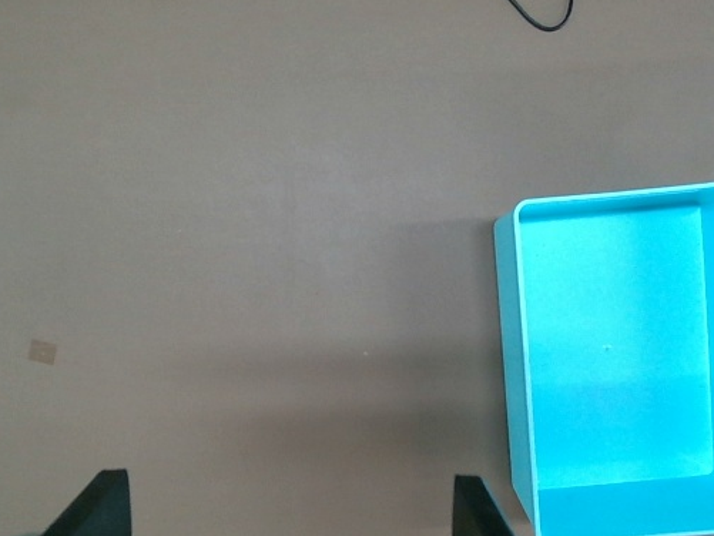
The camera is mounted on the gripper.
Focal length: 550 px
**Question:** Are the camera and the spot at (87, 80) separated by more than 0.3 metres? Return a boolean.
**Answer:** true

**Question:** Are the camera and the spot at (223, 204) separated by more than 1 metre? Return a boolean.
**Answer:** false

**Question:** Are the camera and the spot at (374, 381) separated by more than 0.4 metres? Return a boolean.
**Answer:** true

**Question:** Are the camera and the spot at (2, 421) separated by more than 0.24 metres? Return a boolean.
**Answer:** true

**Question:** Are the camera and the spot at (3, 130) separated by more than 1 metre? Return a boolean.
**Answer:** false

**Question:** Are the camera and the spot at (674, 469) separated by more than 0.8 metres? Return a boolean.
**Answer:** false

